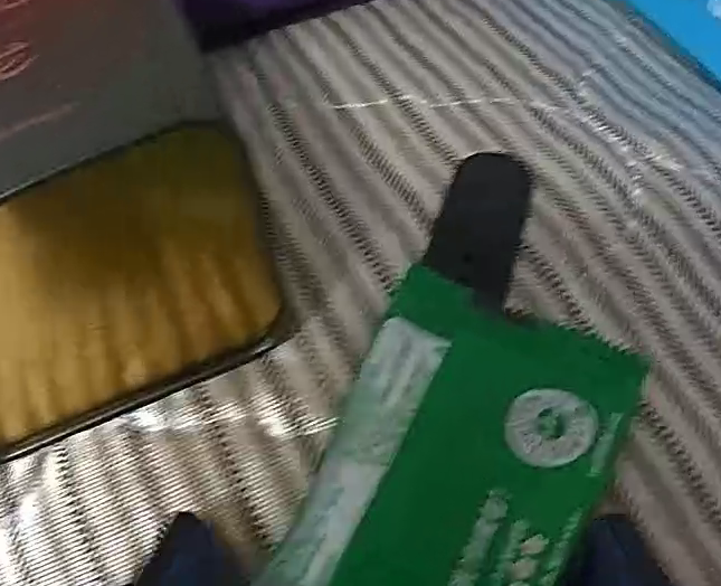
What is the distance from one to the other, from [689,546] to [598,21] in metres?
0.177

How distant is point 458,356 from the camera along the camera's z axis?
13.1cm

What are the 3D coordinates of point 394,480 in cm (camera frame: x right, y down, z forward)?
(0.6, 3.3, 11.8)

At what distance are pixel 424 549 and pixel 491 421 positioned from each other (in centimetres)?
2.7

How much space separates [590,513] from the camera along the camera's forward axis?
0.113 m

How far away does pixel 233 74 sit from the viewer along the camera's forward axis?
0.209 m

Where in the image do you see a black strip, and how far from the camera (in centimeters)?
(483,220), 16.2 centimeters

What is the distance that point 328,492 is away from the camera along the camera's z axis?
0.118 m

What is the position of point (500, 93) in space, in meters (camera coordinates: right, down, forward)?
(0.040, -0.059, 0.193)

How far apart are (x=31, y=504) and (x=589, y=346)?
0.396 feet

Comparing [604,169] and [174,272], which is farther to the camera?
[604,169]

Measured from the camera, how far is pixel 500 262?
15.4cm

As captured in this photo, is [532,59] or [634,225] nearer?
[634,225]

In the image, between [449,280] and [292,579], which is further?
[449,280]

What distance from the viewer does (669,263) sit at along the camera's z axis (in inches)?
5.98

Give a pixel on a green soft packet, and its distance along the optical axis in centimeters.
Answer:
(411, 566), 10.9 centimeters

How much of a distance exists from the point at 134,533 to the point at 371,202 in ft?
0.313

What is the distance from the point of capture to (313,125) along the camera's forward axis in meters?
0.191

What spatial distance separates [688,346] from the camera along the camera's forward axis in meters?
0.139
